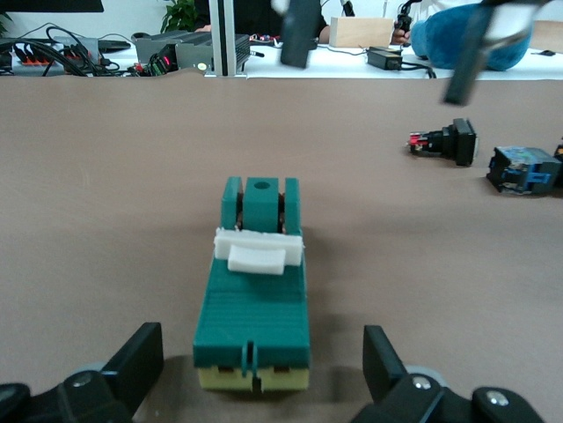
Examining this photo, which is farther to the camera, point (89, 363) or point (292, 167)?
point (292, 167)

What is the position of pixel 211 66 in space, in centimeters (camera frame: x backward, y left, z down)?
(-70.6, 15.1, -30.9)

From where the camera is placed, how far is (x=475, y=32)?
19.6 cm

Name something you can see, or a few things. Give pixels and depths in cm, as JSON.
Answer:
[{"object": "switch", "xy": [255, 300], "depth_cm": 13.9}]

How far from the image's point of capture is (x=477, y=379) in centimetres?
14.4

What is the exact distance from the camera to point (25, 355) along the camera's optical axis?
0.492ft

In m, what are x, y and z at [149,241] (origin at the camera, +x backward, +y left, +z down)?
(-0.222, 0.088, 0.017)

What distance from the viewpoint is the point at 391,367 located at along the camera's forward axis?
0.115 meters

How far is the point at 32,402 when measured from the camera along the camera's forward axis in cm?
10.3

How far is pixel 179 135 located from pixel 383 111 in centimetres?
28.4

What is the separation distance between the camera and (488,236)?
234 mm

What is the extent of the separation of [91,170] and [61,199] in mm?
53

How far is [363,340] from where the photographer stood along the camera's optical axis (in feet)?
0.475

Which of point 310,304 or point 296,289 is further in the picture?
point 310,304

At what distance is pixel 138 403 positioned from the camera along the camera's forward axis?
0.415ft

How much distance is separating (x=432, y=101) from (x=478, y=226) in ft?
1.180

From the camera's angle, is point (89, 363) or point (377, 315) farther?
point (377, 315)

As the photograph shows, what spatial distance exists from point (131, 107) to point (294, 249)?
0.429 meters
